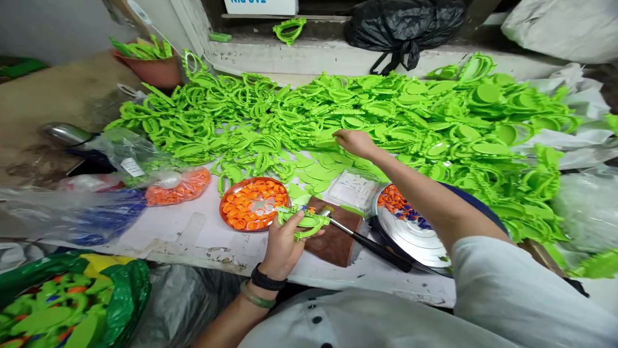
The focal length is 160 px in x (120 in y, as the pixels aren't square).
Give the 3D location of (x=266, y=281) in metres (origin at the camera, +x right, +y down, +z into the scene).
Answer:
(-0.065, 0.215, 0.236)

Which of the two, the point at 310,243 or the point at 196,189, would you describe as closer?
the point at 310,243

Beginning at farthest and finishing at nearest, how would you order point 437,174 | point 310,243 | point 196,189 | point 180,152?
point 437,174 > point 180,152 > point 196,189 > point 310,243

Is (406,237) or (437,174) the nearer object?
(406,237)

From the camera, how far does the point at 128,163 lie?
36.5 centimetres

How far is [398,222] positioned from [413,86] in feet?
1.876

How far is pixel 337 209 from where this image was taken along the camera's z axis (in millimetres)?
396

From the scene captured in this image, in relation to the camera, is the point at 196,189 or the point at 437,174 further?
the point at 437,174

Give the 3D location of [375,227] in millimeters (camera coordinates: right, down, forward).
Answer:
(156, 167, 385)

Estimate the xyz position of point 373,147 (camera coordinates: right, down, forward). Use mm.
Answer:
(144, -79, 366)

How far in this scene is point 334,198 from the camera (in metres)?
0.434

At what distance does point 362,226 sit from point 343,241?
64mm

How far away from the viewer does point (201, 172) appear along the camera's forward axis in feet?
1.434

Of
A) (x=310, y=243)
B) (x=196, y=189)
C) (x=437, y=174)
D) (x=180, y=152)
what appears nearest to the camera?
(x=310, y=243)

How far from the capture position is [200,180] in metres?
0.425

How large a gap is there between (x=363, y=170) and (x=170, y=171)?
54.0 centimetres

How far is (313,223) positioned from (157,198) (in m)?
0.397

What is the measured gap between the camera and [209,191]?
1.426 feet

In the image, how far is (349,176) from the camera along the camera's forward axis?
475mm

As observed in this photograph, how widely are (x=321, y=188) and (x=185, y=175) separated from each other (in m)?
0.374

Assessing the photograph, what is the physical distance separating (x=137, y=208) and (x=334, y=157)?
1.922ft

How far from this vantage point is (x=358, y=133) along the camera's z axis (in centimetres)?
37.9

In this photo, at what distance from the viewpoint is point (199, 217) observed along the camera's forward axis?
39.4cm
